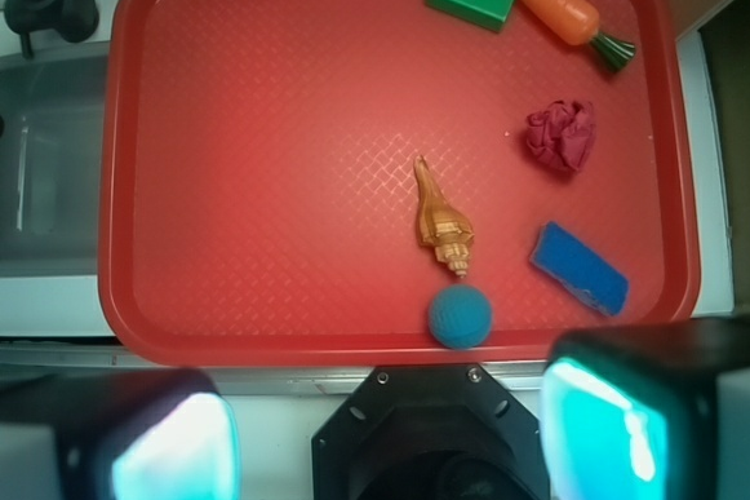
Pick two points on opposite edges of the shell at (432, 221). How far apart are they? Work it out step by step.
Actual span ≈ 2.9 cm
Endpoints: (417, 233), (453, 207)
Apparent span = √((453 - 417)² + (233 - 207)²) = 44 px
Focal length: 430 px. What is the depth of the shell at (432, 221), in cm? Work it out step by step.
Depth = focal length · actual span / apparent span = 430 · 2.9 / 44 = 28.3 cm
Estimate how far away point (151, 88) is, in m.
0.302
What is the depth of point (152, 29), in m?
0.306
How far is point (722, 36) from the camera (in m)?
0.293
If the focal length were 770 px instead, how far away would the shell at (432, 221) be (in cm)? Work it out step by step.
Depth = focal length · actual span / apparent span = 770 · 2.9 / 44 = 50.8 cm
